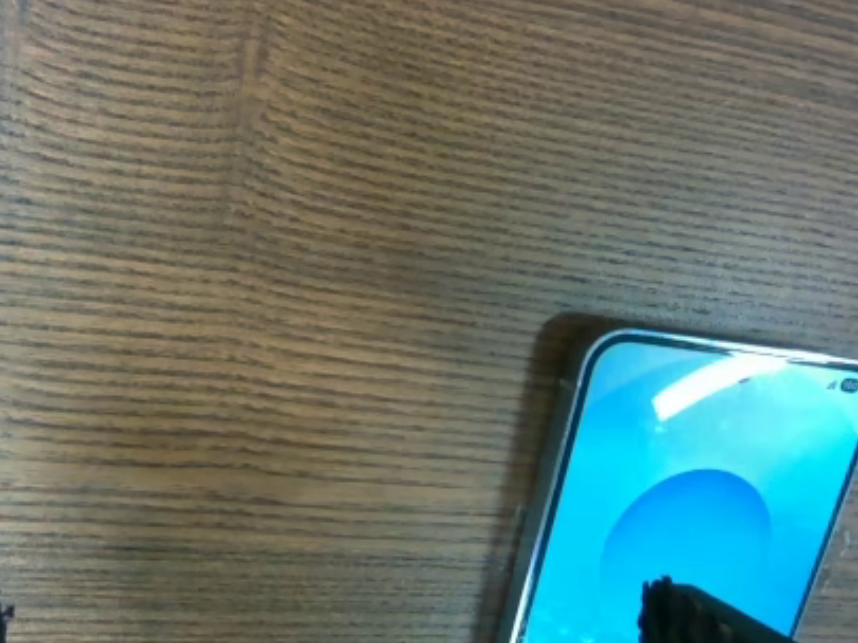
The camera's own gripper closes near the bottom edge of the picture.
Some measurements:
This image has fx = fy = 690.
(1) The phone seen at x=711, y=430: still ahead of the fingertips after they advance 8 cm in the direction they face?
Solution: no
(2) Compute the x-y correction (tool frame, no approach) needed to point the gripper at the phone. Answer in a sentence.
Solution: For the TCP to aim directly at the phone, the required in-plane correction is 7.6 cm right and 0.1 cm up.
